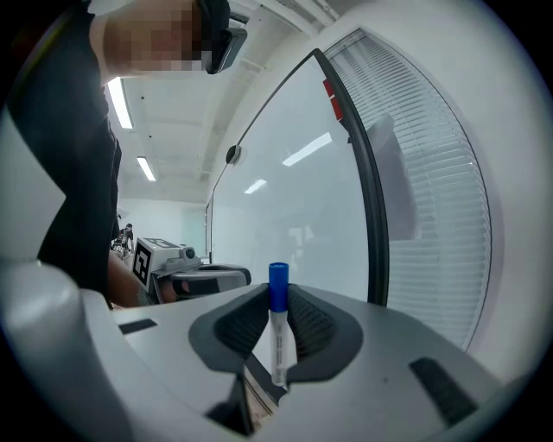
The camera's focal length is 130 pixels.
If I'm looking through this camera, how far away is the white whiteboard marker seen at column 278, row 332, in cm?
Estimated at 10.2 cm.

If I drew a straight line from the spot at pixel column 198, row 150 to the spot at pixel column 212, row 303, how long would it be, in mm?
It comes to 3853 mm.

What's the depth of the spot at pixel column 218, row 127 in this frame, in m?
The depth is 2.241 m.

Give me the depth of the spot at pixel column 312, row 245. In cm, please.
It's 20.6 cm away.

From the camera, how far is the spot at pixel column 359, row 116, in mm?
Approximately 136 mm.

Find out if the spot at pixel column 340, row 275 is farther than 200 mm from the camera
No.

